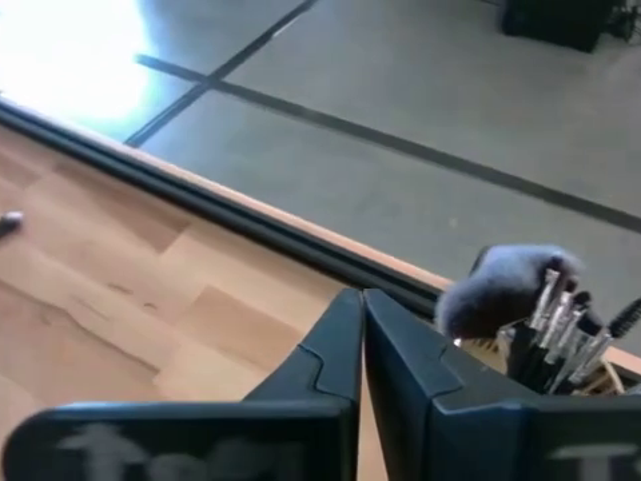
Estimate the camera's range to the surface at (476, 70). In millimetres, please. 2002 mm
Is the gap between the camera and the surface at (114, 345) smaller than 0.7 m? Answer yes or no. yes
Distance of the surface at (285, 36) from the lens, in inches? 88.1 in
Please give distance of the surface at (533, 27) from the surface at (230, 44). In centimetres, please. 155.5 cm
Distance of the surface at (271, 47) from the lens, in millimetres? 2177 mm
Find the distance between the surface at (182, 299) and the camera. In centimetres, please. 33.9 cm
